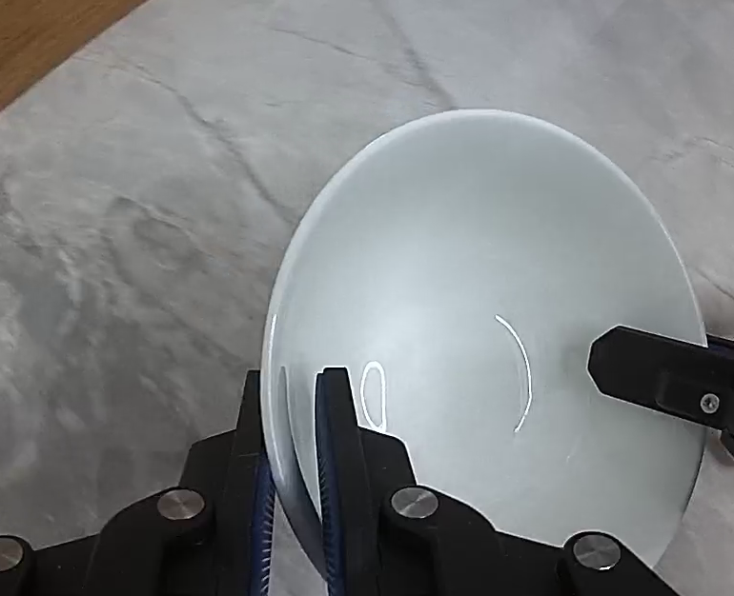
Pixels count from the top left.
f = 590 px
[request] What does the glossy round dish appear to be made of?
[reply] It appears to be made of glazed ceramic or porcelain.
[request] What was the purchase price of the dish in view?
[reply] The purchase price cannot be determined from the photo.
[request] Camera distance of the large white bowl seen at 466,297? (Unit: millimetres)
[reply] 163 mm
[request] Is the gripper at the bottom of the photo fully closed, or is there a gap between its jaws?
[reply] The gripper is partly open, with a gap between its two jaws.
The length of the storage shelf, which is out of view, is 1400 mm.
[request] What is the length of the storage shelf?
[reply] 1400 mm.
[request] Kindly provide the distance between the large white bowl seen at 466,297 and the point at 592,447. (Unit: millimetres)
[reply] 57 mm
